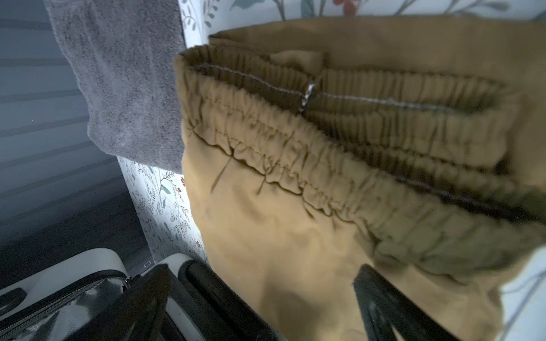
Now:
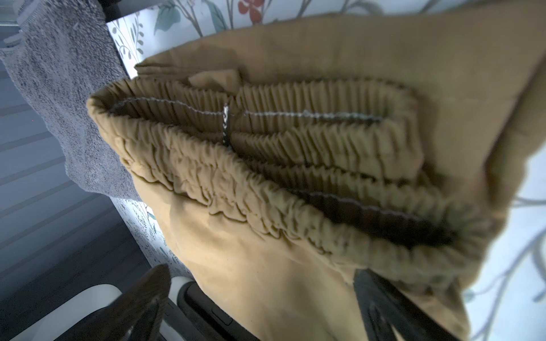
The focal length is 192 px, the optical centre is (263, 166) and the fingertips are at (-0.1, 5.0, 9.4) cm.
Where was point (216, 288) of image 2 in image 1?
[231, 264]
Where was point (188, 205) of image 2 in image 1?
[243, 172]
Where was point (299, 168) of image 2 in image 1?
[376, 148]
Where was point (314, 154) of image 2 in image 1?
[393, 137]
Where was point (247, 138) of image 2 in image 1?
[327, 115]
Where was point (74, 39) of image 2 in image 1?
[147, 2]
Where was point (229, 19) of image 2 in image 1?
[319, 7]
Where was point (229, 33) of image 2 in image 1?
[319, 19]
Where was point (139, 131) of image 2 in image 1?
[221, 93]
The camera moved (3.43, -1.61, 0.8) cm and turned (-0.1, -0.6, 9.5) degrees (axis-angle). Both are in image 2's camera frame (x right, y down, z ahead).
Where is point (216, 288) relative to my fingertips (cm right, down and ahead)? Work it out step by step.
In image 1: (231, 264)
Lens distortion: small
Corrected for the turn = (231, 264) rotated by (0.1, 0.6, -9.5) degrees = (250, 267)
Parallax in x = 250 - 216 = 34 px
Pixels from centre = 250 - 263 = -13 px
Depth = (focal length × move right - pixels from centre × move ahead) / parallax = (192 × 3.43 - (-13) × 0.8) / 34 = (658.56 - (-10.4)) / 34 = 668.96 / 34 = 19.7 cm
Right of the camera ≈ -4.8 cm
Down from the camera ≈ 11.8 cm
From the fingertips = (right, down, depth) - fingertips = (-4.8, 11.8, 19.7) - (-0.1, 5.0, 9.4) = (-4.7, 6.8, 10.3) cm
Between the fingers? no
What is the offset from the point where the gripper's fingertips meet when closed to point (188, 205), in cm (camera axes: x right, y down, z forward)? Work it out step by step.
In image 1: (243, 172)
Lens distortion: small
Corrected for the turn = (243, 172) rotated by (0.1, 0.6, -9.5) degrees = (246, 175)
Parallax in x = 246 - 188 = 58 px
Pixels from centre = 246 - 263 = -17 px
Depth = (focal length × move right - pixels from centre × move ahead) / parallax = (192 × 3.43 - (-17) × 0.8) / 58 = (658.56 - (-13.6)) / 58 = 672.16 / 58 = 11.6 cm
Right of the camera ≈ -4.5 cm
Down from the camera ≈ 2.2 cm
From the fingertips = (right, down, depth) - fingertips = (-4.5, 2.2, 11.6) - (-0.1, 5.0, 9.4) = (-4.4, -2.8, 2.2) cm
Between the fingers? no
